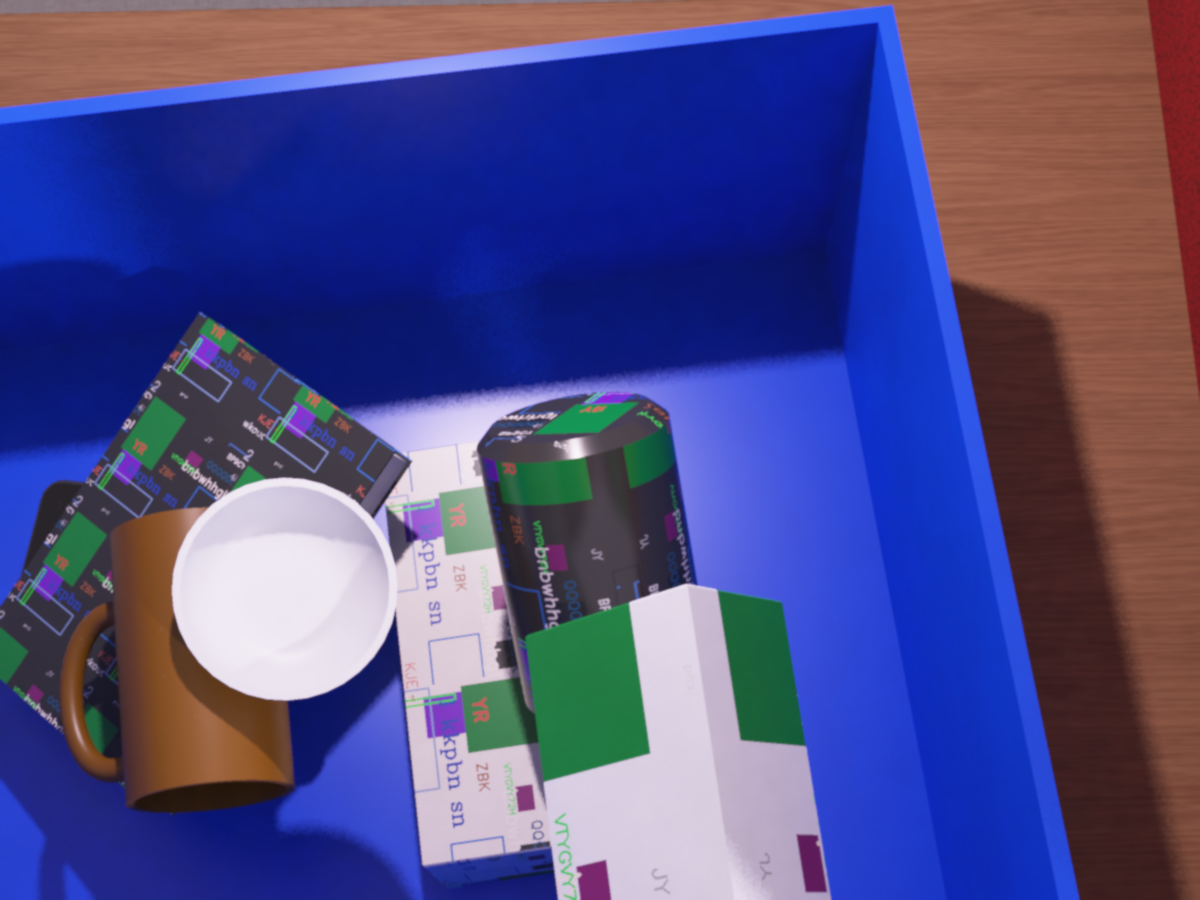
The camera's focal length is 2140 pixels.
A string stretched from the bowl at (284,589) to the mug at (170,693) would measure 6 centimeters.
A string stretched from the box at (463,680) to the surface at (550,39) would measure 37 centimeters.
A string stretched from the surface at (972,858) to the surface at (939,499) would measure 15 centimeters.
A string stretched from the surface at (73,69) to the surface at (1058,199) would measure 52 centimeters.
